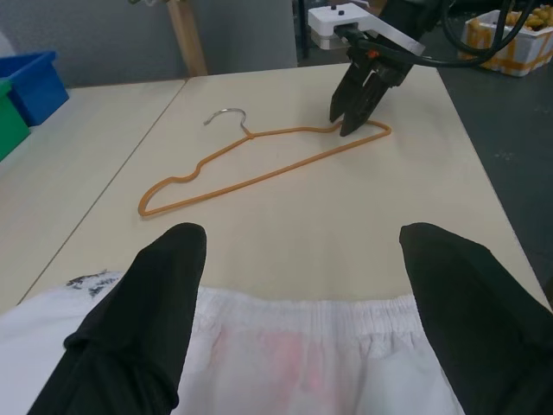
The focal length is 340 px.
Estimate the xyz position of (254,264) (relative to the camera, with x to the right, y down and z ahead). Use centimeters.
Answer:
(-1.7, 4.3, 26.5)

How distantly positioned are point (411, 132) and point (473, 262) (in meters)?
0.331

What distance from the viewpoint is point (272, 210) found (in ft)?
1.016

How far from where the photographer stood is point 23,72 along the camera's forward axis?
0.499 metres

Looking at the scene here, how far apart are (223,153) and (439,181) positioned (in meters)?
0.230

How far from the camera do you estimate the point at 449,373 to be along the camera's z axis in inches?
3.03

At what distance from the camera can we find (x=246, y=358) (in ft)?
0.643

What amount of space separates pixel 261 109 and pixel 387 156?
0.195 meters

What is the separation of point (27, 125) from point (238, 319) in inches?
21.27

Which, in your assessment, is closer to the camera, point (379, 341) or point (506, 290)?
point (506, 290)

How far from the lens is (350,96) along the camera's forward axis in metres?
0.371

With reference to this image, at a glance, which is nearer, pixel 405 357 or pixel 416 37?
pixel 405 357

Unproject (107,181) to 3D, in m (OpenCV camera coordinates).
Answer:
(-0.193, -0.031, 0.388)

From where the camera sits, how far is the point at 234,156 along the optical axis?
38.6 cm

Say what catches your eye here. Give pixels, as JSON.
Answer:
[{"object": "wire hanger", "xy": [259, 165]}]

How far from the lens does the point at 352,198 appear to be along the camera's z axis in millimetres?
306

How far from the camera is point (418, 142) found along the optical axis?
35.7 centimetres

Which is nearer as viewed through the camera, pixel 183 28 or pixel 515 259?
pixel 515 259
